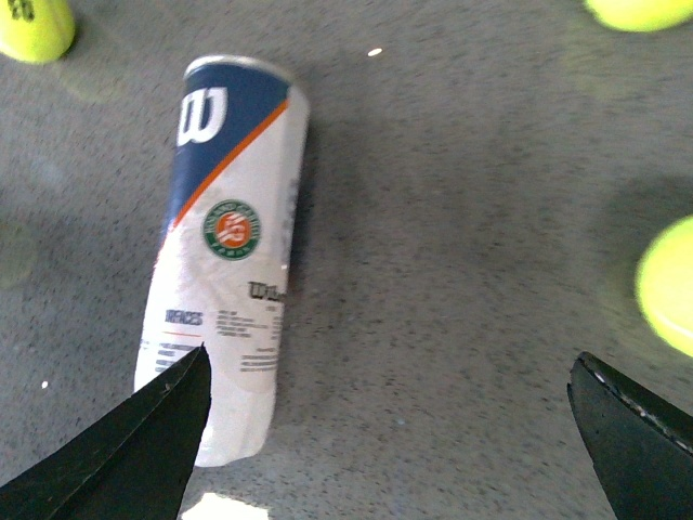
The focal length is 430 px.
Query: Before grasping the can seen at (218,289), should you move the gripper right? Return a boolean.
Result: false
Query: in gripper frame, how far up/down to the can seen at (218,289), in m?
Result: down 0.047
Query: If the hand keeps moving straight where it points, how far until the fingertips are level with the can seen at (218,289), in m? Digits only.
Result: 0.101
